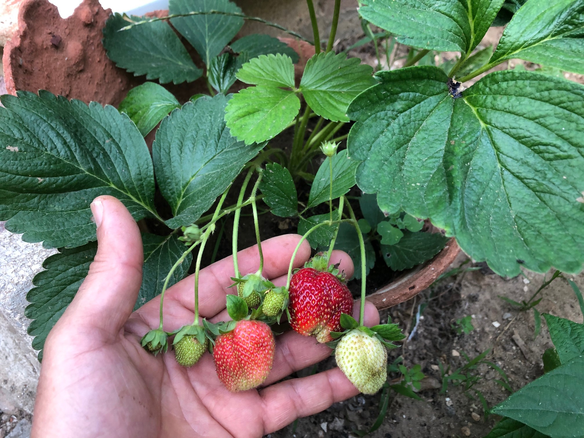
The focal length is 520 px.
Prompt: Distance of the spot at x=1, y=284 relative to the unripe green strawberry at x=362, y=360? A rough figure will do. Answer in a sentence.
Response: The distance is about 0.21 metres.

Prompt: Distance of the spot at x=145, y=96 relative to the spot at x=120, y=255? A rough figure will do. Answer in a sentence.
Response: The distance is about 0.13 metres.

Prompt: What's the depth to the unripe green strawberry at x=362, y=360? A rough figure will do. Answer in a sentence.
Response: I'd say 0.24 metres.

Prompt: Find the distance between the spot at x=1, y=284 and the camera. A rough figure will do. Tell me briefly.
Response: 0.30 metres, roughly.

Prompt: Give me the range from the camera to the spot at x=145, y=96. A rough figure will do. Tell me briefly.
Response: Roughly 0.32 metres from the viewpoint.

